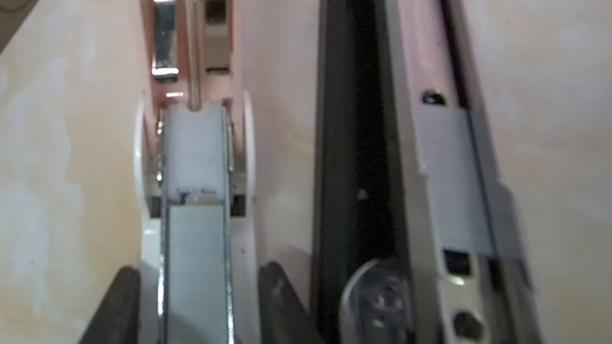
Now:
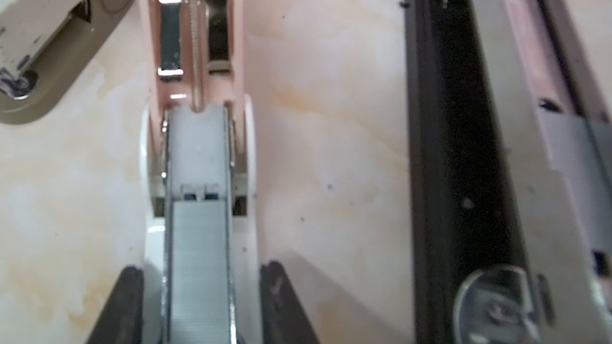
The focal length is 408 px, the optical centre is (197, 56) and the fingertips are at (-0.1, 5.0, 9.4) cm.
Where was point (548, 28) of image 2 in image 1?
[443, 11]
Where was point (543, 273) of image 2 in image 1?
[412, 273]
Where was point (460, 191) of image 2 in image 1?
[357, 182]
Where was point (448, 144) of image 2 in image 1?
[350, 132]
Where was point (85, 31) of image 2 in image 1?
out of view
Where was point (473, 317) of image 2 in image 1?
[361, 309]
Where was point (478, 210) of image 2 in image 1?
[373, 201]
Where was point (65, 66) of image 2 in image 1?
out of view
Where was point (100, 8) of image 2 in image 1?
out of view
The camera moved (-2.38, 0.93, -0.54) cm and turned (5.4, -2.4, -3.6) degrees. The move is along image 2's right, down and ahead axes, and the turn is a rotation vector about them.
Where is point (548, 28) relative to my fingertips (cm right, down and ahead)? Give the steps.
Match in image 1: (443, 11)
Lens distortion: small
Without the rotation = (443, 11) rotated by (-5.4, 2.4, 3.6) degrees = (467, 65)
Parallax in x = 467 - 548 = -81 px
Pixels from centre = 467 - 197 = 270 px
Depth = (focal length * move right - pixels from centre * move ahead) / parallax = (408 * (-2.38) - 270 * (-0.54)) / (-81) = (-971.04 - (-145.8)) / (-81) = -825.24 / (-81) = 10.2 cm
Right of the camera = (x - centre x) * depth / focal length = (548 - 197) * 10.2 / 408 = 8.8 cm
Down from the camera = (y - centre y) * depth / focal length = (28 - 56) * 10.2 / 408 = -0.7 cm
From the fingertips = (right, down, depth) - fingertips = (8.8, -0.7, 10.2) - (-0.1, 5.0, 9.4) = (8.9, -5.7, 0.8) cm
Between the fingers? no
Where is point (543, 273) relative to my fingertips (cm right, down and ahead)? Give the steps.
Match in image 1: (412, 273)
Lens distortion: small
Without the rotation = (412, 273) rotated by (-5.4, 2.4, 3.6) degrees = (432, 346)
Parallax in x = 432 - 543 = -111 px
Pixels from centre = 432 - 197 = 235 px
Depth = (focal length * move right - pixels from centre * move ahead) / parallax = (408 * (-2.38) - 235 * (-0.54)) / (-111) = (-971.04 - (-126.9)) / (-111) = -844.14 / (-111) = 7.6 cm
Right of the camera: about 6.5 cm
Down from the camera: about 3.8 cm
From the fingertips = (right, down, depth) - fingertips = (6.5, 3.8, 7.6) - (-0.1, 5.0, 9.4) = (6.6, -1.2, -1.8) cm
Between the fingers? no
